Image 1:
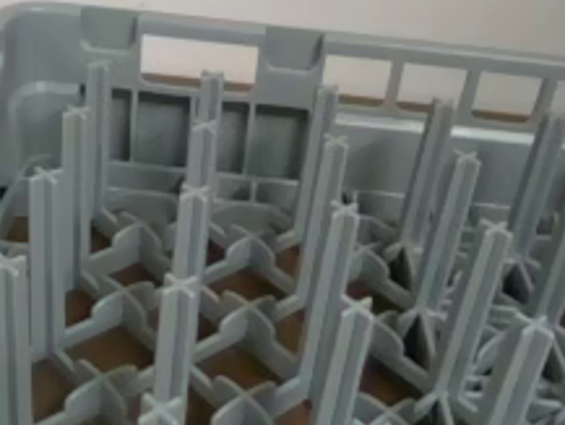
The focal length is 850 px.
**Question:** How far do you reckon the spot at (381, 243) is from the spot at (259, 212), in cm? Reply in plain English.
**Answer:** Estimated: 6.7cm.

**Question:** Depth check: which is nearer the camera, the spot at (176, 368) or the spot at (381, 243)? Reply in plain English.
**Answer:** Going with the spot at (176, 368).

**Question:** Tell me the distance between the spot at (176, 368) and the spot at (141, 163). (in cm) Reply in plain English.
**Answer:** ~19.3cm

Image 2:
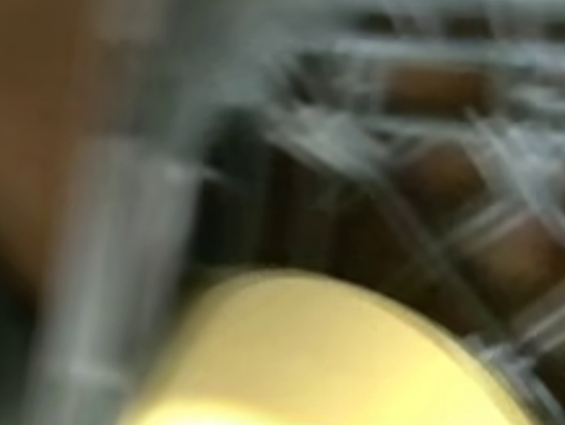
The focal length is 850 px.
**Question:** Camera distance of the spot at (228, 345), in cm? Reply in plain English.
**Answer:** 20.3cm from the camera.

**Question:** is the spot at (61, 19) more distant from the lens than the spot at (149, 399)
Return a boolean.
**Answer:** True

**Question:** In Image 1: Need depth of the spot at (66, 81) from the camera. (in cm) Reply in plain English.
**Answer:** Depth: 44.0cm.

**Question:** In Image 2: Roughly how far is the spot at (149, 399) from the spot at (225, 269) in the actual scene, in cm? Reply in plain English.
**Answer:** I'd say 9.7cm.

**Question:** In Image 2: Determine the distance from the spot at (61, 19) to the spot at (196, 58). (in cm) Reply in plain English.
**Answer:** The distance is about 12.7cm.

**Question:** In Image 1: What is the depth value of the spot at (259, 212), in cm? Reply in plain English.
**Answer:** It's 44.3cm away.

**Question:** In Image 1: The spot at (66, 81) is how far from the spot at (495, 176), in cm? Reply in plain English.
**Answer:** They're about 23.3cm apart.

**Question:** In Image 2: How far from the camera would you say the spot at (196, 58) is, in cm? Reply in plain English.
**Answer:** Around 27.0cm.

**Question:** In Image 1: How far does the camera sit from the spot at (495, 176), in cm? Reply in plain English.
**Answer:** It's 45.9cm away.

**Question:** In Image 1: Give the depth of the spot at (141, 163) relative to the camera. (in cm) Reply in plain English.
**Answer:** It's roughly 45.3cm from the lens.

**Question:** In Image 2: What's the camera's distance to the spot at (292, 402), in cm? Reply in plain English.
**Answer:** About 19.0cm.

